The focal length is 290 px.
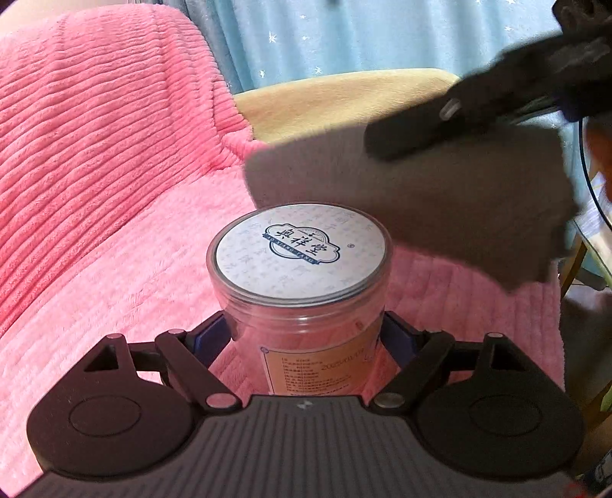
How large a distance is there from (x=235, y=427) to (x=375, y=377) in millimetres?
105

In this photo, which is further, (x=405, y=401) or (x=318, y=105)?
(x=318, y=105)

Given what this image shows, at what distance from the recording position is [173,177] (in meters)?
0.485

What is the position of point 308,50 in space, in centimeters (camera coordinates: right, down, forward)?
(0.6, -44.9, 52.5)

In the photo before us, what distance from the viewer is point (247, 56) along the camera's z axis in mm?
546

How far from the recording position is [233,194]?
42.2 centimetres

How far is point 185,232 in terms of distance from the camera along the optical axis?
346mm

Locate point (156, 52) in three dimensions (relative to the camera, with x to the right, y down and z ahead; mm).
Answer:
(-282, -377, 386)

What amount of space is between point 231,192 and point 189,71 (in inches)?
11.25

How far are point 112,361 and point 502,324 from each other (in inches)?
8.35

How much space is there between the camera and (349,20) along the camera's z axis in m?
0.486

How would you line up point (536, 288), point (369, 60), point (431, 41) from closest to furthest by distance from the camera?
point (536, 288) < point (431, 41) < point (369, 60)

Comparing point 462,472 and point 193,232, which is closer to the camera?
point 462,472

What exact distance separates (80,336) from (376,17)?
0.756 meters

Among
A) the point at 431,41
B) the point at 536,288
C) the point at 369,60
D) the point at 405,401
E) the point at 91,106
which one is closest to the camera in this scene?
the point at 405,401

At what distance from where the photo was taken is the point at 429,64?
18.85 inches

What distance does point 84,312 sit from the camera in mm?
236

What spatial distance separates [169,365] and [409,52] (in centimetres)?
68.0

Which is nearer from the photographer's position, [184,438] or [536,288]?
[184,438]

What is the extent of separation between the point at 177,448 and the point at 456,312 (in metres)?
0.182

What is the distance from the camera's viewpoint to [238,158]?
1.760 ft

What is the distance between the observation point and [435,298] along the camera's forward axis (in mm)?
187

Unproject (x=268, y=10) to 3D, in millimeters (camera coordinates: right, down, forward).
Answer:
(-85, -550, 473)
